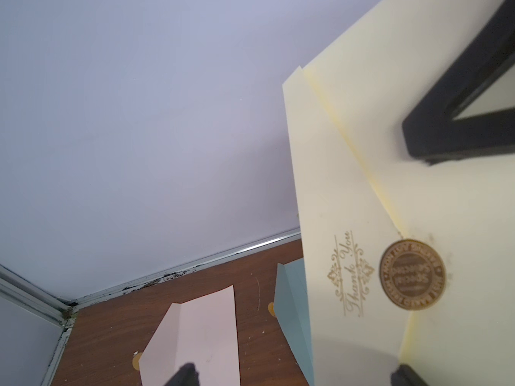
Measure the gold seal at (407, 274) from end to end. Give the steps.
True size ≈ 2.3 cm
Endpoints: (379, 274), (445, 274)
Size in the image = 445 - 379 = 66 px
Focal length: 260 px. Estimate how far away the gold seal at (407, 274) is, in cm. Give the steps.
Distance = focal length × true size / size in the image = 260 × 2.3 / 66 = 9.1 cm
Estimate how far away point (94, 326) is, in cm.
50.6
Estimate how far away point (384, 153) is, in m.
0.108
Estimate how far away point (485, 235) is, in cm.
8.1
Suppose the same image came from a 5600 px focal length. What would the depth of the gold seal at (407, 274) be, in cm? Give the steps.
Distance = focal length × true size / size in the image = 5600 × 2.3 / 66 = 195.2 cm
